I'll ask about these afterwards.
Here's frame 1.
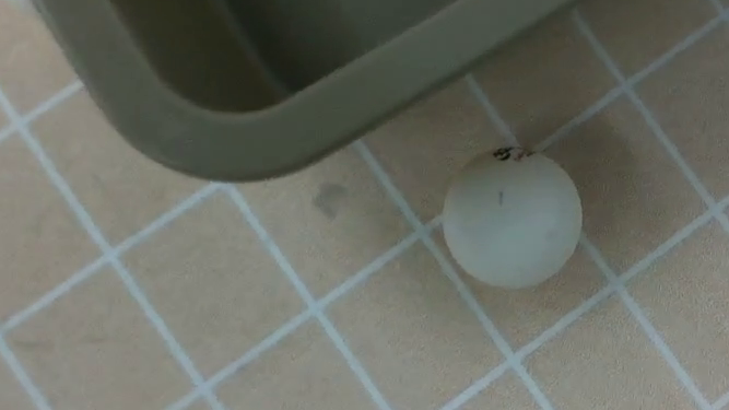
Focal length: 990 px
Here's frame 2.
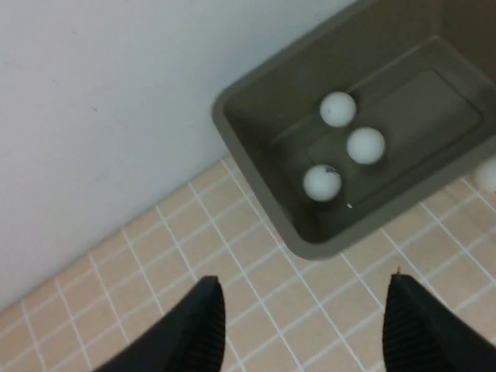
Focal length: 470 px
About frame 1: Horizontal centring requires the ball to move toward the left.
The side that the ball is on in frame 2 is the right.
